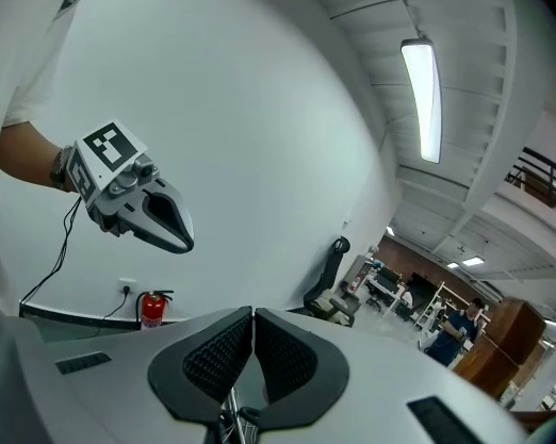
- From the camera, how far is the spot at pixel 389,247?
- Roughly 5434 mm
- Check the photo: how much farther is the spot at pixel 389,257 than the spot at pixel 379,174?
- Roughly 3523 mm
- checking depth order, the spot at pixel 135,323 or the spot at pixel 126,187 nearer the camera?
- The spot at pixel 126,187
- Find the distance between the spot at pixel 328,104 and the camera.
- Roughly 966 mm
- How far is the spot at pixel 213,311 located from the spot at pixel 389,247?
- Roughly 6353 mm
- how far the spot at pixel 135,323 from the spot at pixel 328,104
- Roughly 1916 mm
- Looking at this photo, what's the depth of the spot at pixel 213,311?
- Roughly 1058 mm
